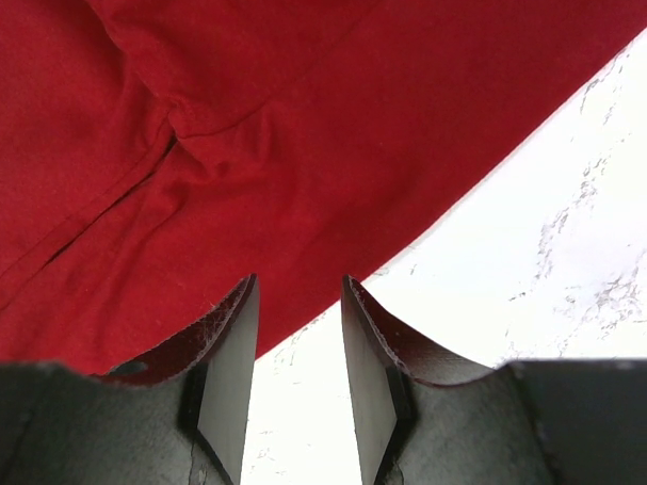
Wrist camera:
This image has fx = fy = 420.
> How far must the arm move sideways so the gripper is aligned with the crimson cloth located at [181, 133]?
4.5 cm to the left
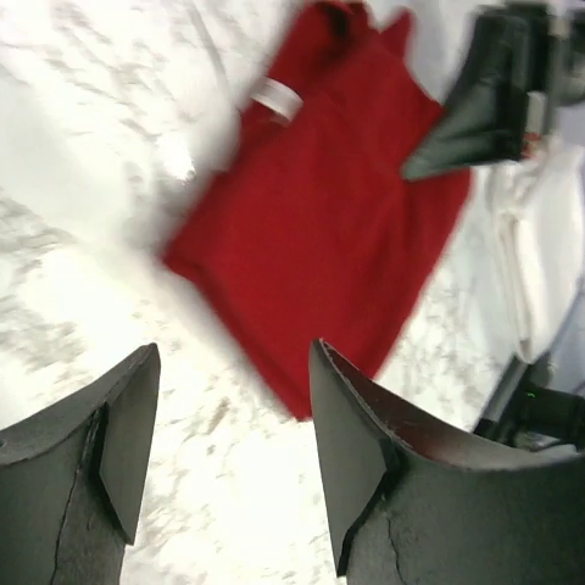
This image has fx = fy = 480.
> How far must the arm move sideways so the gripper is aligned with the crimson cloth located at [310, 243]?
4.9 cm to the right
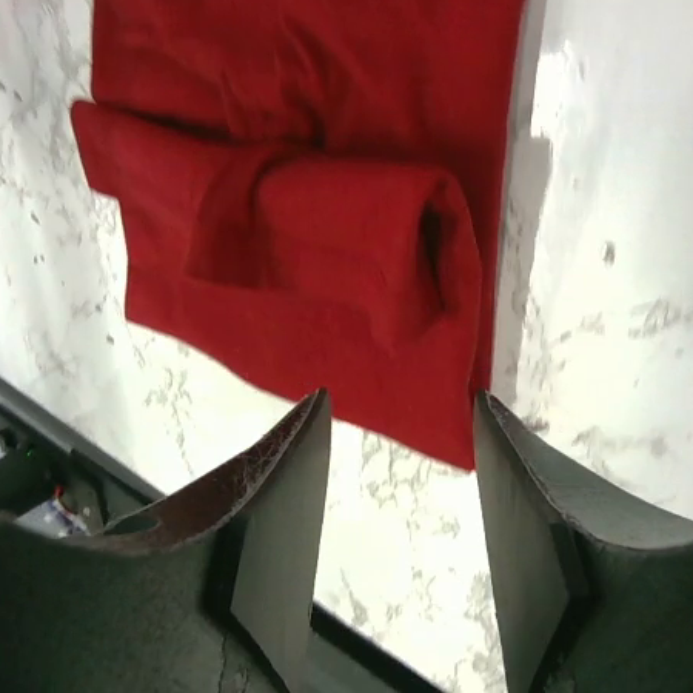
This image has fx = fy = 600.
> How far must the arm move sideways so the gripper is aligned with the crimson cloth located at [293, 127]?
4.4 cm to the left
